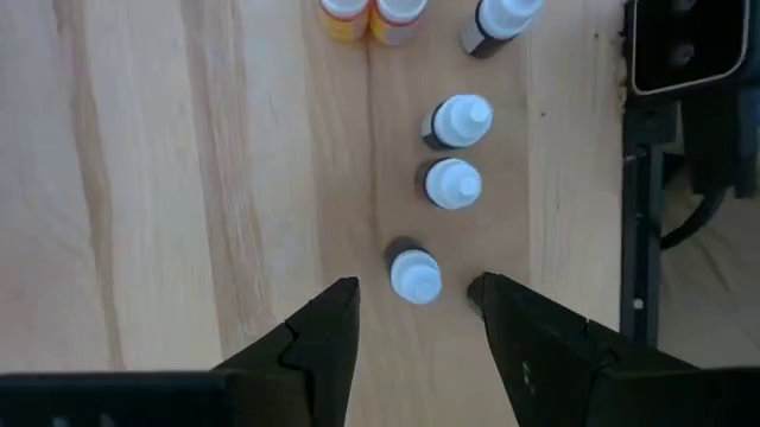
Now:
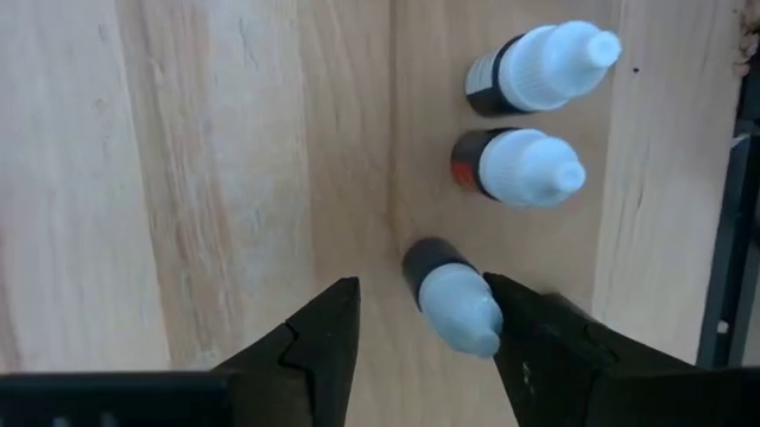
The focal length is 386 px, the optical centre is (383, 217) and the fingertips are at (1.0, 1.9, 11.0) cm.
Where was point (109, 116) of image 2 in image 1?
[184, 159]
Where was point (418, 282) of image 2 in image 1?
[390, 265]
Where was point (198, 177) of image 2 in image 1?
[241, 203]
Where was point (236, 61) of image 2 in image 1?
[267, 124]
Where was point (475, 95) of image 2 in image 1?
[426, 137]
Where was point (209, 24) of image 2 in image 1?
[249, 100]
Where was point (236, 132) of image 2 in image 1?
[267, 171]
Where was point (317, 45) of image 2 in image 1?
[320, 112]
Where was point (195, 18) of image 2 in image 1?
[240, 97]
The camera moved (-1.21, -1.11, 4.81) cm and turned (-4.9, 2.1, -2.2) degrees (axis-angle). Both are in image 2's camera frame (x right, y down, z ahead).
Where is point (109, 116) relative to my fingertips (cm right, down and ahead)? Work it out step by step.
In image 1: (184, 159)
Lens distortion: small
Corrected for the turn = (184, 159) rotated by (4.9, -2.1, 2.2) degrees = (165, 115)
Disparity in x = 165 - 109 = 56 px
Pixels from centre = 165 - 383 = -218 px
Depth = (focal length * move right - pixels from centre * move ahead) / disparity = (386 * (-1.21) - (-218) * 4.81) / 56 = (-467.06 - (-1048.58)) / 56 = 581.52 / 56 = 10.4 cm
Right of the camera = (x - centre x) * depth / focal length = (109 - 383) * 10.4 / 386 = -7.4 cm
Down from the camera = (y - centre y) * depth / focal length = (116 - 217) * 10.4 / 386 = -2.7 cm
From the fingertips = (right, down, depth) - fingertips = (-7.4, -2.7, 10.4) - (1.0, 1.9, 11.0) = (-8.4, -4.6, -0.6) cm
Would closing now pinch that exact spot? no
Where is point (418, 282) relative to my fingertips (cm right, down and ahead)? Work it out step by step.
In image 1: (390, 265)
Lens distortion: small
Corrected for the turn = (390, 265) rotated by (4.9, -2.1, 2.2) degrees = (375, 232)
Disparity in y = 232 - 282 = -50 px
Pixels from centre = 232 - 217 = 15 px
Depth = (focal length * move down - pixels from centre * move ahead) / disparity = (386 * (-1.11) - 15 * 4.81) / (-50) = (-428.46 - 72.15) / (-50) = -500.61 / (-50) = 10.0 cm
Right of the camera = (x - centre x) * depth / focal length = (418 - 383) * 10.0 / 386 = 0.9 cm
Down from the camera = (y - centre y) * depth / focal length = (282 - 217) * 10.0 / 386 = 1.7 cm
From the fingertips = (right, down, depth) - fingertips = (0.9, 1.7, 10.0) - (1.0, 1.9, 11.0) = (-0.1, -0.2, -1.0) cm
Would closing now pinch that exact spot? yes
